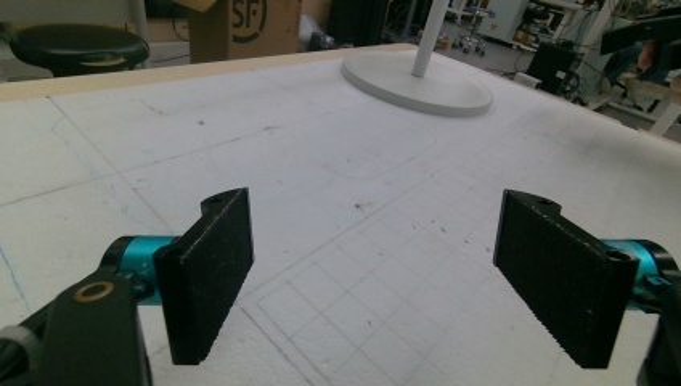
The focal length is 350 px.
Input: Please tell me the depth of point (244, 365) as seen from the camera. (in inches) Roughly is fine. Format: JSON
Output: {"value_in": 5}
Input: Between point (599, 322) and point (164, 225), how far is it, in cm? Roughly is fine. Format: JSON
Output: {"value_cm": 19}
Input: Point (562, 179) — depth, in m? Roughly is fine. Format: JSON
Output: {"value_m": 0.34}
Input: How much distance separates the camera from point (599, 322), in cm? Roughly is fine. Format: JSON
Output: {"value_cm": 7}
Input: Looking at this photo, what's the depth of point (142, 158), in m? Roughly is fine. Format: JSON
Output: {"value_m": 0.23}
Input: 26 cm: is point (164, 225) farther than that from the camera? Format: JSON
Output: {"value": false}
